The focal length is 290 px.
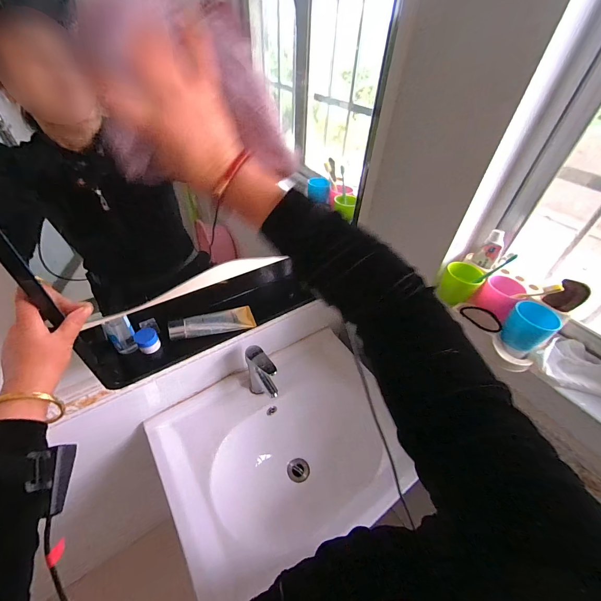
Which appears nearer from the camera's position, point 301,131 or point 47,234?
point 47,234

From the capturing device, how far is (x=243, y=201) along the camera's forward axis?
291 millimetres

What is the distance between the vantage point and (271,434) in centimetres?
85.0

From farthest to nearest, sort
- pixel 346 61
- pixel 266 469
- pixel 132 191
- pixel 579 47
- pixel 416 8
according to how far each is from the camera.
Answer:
1. pixel 346 61
2. pixel 266 469
3. pixel 132 191
4. pixel 416 8
5. pixel 579 47

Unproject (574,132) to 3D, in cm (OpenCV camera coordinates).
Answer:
(46.0, -28.2, 48.9)

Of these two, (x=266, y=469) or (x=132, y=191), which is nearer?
(x=132, y=191)

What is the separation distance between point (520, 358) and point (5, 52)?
1.087 m

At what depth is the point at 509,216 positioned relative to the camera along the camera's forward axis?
621mm

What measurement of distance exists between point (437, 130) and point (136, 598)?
1185 mm

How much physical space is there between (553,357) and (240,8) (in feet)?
4.960

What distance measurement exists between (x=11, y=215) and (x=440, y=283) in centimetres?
96.2

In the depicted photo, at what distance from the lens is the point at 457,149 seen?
546mm

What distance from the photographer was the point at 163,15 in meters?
0.229

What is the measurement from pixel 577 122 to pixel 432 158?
0.724ft

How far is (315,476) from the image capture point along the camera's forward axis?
845 millimetres

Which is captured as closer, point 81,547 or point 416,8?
point 416,8

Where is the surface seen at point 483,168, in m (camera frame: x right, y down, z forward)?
(0.324, -0.234, 0.515)

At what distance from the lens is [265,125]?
291 mm

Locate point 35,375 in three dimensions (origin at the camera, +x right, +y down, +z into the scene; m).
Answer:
(-0.285, 0.080, 0.313)

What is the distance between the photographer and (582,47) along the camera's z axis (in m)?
0.440

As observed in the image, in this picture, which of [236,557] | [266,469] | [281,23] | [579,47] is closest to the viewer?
[579,47]

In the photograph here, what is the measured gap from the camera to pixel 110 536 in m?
0.672

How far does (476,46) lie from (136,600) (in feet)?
4.186
